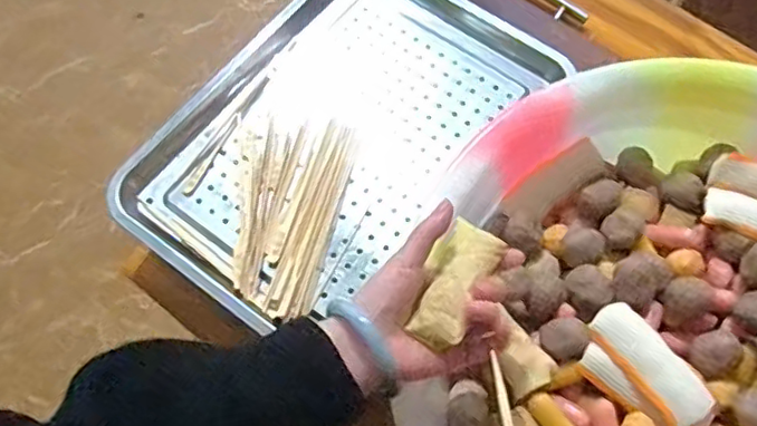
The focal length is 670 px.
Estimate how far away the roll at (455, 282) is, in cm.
43.0
